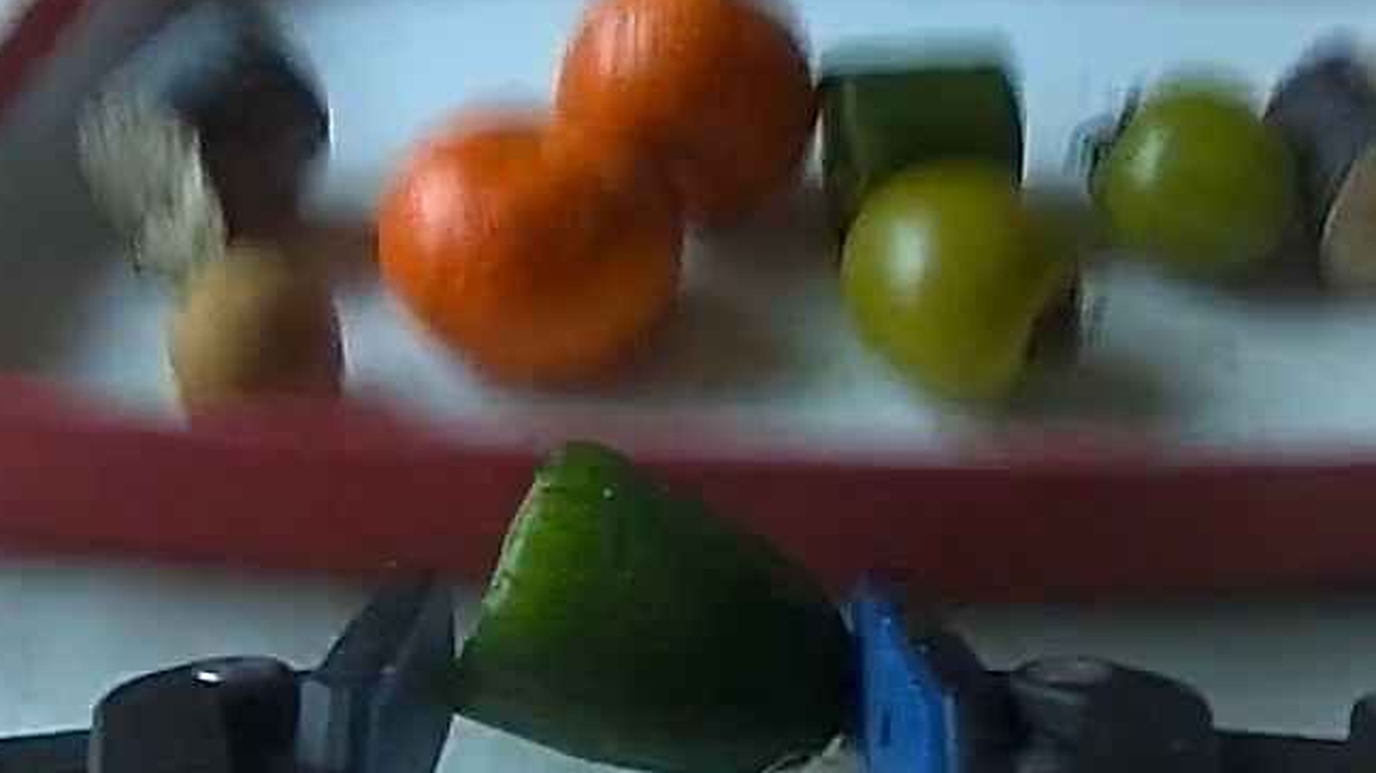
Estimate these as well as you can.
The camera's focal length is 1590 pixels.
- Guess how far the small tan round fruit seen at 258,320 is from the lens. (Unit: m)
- 0.220 m
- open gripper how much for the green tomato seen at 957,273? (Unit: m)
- 0.035 m
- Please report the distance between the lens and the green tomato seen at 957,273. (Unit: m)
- 0.223 m
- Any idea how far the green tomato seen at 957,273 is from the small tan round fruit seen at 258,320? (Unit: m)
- 0.099 m
